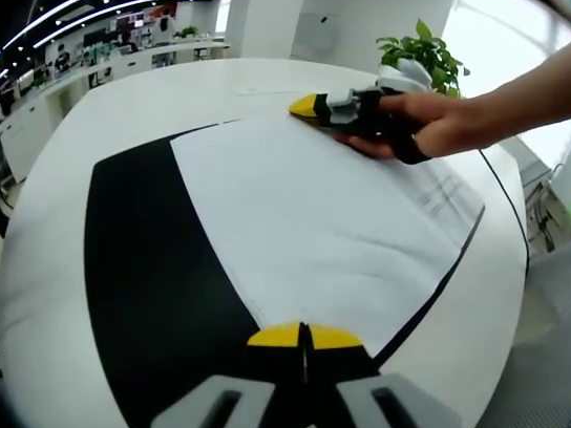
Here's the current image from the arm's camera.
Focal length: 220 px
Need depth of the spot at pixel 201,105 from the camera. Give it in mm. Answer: 336 millimeters
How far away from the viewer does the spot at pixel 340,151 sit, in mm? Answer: 258 millimeters
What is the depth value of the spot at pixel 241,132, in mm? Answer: 266 millimeters
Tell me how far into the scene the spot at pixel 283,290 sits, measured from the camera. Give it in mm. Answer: 134 millimeters
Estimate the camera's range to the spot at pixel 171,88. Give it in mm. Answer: 415 millimeters
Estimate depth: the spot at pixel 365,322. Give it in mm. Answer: 122 millimeters
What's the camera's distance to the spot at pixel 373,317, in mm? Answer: 125 millimeters
